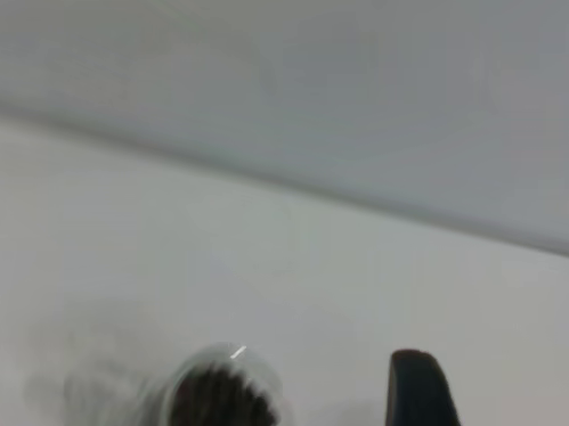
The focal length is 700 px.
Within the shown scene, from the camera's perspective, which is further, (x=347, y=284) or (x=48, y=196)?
(x=347, y=284)

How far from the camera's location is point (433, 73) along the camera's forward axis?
538 millimetres

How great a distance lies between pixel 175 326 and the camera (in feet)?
1.494

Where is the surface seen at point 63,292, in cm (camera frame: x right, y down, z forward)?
(-13.0, 4.7, 41.3)

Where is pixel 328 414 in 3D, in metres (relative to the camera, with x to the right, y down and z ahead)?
(0.033, 0.150, 0.513)

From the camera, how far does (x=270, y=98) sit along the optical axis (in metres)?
0.527

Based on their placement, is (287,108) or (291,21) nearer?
(291,21)

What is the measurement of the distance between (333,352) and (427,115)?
21.1cm

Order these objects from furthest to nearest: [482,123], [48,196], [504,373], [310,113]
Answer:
1. [504,373]
2. [482,123]
3. [310,113]
4. [48,196]

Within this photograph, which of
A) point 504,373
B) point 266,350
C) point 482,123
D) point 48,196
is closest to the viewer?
point 48,196

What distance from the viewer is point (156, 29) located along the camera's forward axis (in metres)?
0.449

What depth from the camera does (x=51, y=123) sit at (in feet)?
1.543

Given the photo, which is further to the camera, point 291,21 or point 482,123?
point 482,123

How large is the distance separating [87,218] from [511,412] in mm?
452

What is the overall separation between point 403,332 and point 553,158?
240 mm

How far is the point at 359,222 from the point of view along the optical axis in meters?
0.643

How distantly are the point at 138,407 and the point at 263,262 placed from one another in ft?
0.536

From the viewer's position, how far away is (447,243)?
731 mm

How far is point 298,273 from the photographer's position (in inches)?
21.89

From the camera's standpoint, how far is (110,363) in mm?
413

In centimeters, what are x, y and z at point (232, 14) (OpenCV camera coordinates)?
(-3.3, -12.6, 44.9)

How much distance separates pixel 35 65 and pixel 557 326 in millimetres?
639

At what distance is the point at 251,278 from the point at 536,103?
0.290 meters
